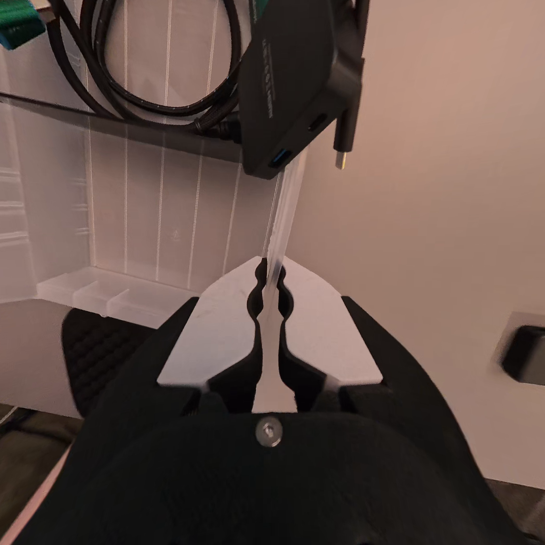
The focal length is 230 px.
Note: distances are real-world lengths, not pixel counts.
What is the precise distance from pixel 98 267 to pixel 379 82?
30.0 cm

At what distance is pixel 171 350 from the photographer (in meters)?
0.073

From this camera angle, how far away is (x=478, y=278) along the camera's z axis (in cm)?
20.1

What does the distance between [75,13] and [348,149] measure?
248 mm

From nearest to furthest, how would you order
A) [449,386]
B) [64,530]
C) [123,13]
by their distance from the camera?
[64,530] → [123,13] → [449,386]

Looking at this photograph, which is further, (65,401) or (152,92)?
(65,401)

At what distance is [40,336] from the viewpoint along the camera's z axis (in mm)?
285

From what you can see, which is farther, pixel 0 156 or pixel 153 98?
pixel 153 98

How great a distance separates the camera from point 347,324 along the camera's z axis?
83 millimetres

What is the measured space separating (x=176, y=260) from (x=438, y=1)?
0.909ft

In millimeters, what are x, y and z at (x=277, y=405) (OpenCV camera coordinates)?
(6, 158, 273)

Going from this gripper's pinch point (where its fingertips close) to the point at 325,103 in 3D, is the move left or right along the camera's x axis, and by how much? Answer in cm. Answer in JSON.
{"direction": "right", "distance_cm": 1.8}

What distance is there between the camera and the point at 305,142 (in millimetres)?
87

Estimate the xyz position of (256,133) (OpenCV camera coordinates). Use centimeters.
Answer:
(-0.7, -6.0, 9.8)

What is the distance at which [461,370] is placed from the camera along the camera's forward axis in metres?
0.229

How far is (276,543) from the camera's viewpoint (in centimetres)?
3.7

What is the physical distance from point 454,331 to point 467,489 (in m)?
0.220

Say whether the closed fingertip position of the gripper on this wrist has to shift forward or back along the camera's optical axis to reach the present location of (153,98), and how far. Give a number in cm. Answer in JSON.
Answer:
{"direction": "forward", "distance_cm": 4.4}

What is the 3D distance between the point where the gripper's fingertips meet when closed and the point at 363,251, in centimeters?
10.4

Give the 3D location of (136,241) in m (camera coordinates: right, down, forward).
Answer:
(-0.134, -0.030, 0.226)

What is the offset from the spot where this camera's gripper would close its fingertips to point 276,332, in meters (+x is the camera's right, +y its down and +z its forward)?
(0.005, 0.072, 0.099)

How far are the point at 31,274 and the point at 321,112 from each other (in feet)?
0.808

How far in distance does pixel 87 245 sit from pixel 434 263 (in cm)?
32.9

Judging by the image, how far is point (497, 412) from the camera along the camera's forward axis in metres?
0.265

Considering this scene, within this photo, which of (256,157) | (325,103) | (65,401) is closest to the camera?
(325,103)

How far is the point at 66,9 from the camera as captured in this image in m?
0.140
